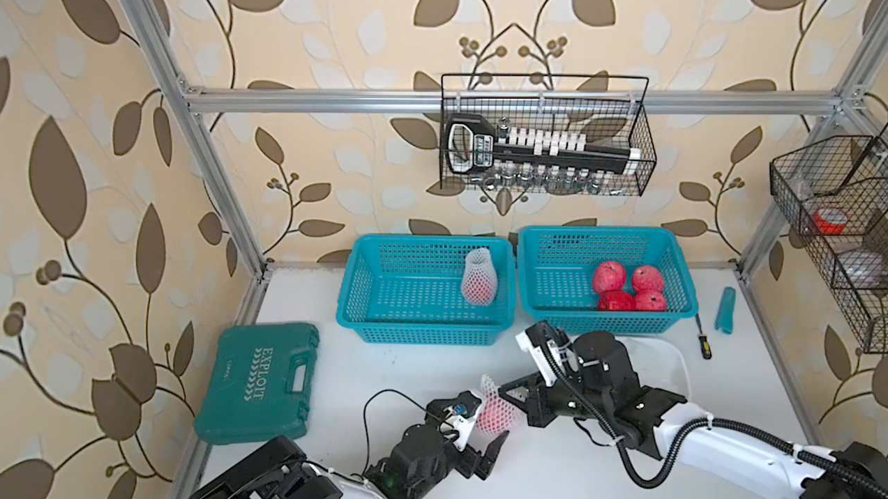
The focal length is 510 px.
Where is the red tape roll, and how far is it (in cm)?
(831, 221), 82.4 cm
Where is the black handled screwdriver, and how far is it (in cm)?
(706, 352), 105.9 cm
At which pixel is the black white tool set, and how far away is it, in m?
(476, 143), 0.851 m
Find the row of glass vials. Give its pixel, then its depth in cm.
(506, 177), 90.2 cm
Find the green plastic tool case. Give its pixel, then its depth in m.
(259, 388), 0.963 m
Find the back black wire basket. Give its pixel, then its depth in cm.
(520, 134), 82.6 cm
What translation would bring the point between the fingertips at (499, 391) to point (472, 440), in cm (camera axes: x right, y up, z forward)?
-4.3, -6.9, -4.7
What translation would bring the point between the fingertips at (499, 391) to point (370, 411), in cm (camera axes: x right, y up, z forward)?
-19.3, -1.9, -7.2
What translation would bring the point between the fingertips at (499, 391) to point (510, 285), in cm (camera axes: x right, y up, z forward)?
3.6, 18.6, 23.2
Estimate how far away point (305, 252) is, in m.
1.241
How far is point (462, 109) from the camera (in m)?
0.927
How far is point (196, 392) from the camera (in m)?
0.987
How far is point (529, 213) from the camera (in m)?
1.145
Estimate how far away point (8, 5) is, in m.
0.614
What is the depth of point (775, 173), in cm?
86.7
